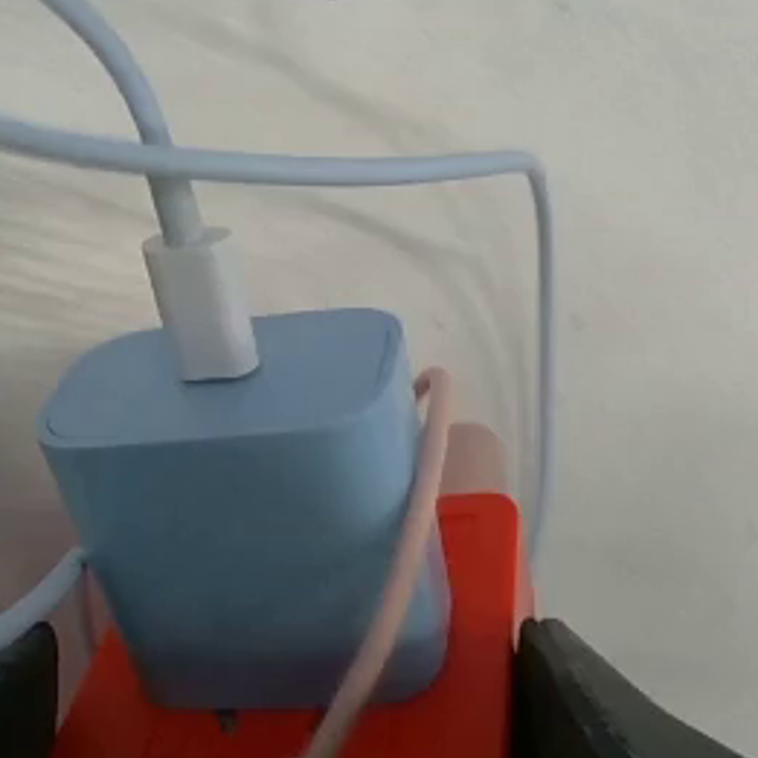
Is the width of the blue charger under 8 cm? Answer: Yes.
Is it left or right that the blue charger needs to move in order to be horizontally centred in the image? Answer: right
